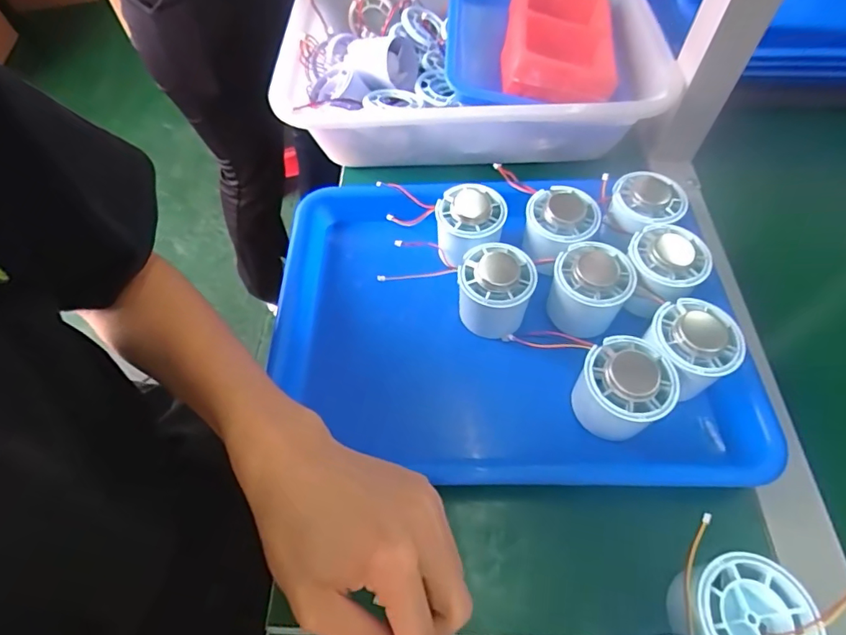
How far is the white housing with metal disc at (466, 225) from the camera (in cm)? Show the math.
Endpoints: (459, 184), (459, 265)
True span ≈ 6.6 cm
Span in the image = 265 - 184 = 81 px
Focal length ≈ 500 px
Distance from the camera = focal length × true span / span in the image = 500 × 6.6 / 81 = 40.7 cm
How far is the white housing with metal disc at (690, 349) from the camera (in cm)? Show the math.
Endpoints: (665, 302), (712, 384)
True span ≈ 6.4 cm
Span in the image = √((712 - 665)² + (384 - 302)²) = 95 px
Distance from the camera = focal length × true span / span in the image = 500 × 6.4 / 95 = 33.7 cm
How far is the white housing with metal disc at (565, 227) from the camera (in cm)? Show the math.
Endpoints: (525, 223), (601, 223)
True span ≈ 6.1 cm
Span in the image = 601 - 525 = 76 px
Distance from the camera = focal length × true span / span in the image = 500 × 6.1 / 76 = 40.1 cm
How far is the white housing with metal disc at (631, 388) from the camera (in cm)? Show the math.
Endpoints: (572, 388), (679, 388)
True span ≈ 7.1 cm
Span in the image = 679 - 572 = 107 px
Distance from the camera = focal length × true span / span in the image = 500 × 7.1 / 107 = 33.2 cm
